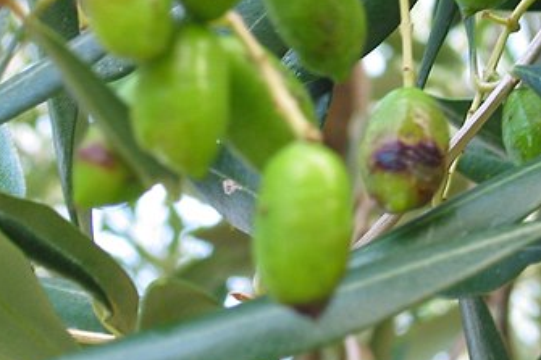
estimated depth of the point at [520, 113]: 32.8 cm.
sensor-to-point at [31, 238] distance: 29.6 cm.
real distance the cluster of olives seen at [228, 79] to the unripe olive seen at [302, 225]: 2.5 cm.
sensor-to-unripe olive seen at [302, 225] distance: 21.1 cm.
the olive fruit stem seen at [404, 23]/the cluster of olives seen at [228, 79] closer to camera: The cluster of olives.
distance the olive fruit stem seen at [404, 23] to the point at [520, 113]: 4.3 cm.
